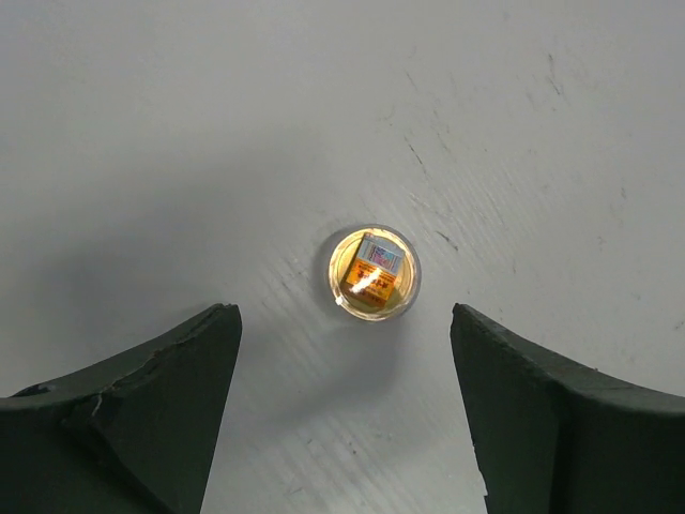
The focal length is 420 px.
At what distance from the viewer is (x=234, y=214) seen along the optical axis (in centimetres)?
15.9

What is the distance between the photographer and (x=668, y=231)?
21.7 centimetres

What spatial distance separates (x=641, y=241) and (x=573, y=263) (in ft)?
0.149

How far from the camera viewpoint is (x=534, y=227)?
194 mm

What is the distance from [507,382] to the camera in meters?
0.093

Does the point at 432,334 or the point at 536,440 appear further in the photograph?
the point at 432,334

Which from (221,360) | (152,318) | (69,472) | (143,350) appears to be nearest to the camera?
(69,472)

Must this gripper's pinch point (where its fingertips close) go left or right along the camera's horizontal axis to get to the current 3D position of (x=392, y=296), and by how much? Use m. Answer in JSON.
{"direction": "right", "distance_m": 0.019}

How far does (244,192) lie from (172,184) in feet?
0.085

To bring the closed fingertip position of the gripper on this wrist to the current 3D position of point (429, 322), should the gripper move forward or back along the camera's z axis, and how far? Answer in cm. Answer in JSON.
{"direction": "forward", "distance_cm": 2.8}

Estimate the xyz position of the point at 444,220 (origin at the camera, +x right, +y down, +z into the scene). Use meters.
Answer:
(0.044, -0.018, 0.182)

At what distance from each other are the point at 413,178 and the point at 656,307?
0.480 ft

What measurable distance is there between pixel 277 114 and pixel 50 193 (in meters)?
0.086

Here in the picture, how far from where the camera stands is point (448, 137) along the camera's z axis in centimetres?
18.5

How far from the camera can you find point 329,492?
0.162 metres

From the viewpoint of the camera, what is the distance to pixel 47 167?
0.470ft

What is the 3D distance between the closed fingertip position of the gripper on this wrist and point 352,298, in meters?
0.010

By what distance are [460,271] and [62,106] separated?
165 millimetres

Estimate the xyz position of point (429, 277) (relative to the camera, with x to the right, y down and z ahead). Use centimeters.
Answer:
(3.7, 0.7, 17.9)

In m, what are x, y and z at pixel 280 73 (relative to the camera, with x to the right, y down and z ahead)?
(-0.025, -0.075, 0.167)

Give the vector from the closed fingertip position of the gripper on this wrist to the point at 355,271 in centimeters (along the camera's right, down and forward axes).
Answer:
(0.5, -1.4, 0.7)

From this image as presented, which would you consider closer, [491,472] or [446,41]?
[491,472]

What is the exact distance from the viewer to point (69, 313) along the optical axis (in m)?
0.143

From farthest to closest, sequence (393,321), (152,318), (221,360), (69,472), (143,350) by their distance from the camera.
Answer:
1. (393,321)
2. (152,318)
3. (221,360)
4. (143,350)
5. (69,472)

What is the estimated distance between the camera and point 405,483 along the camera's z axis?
17.1 centimetres

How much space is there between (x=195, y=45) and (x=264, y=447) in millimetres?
155
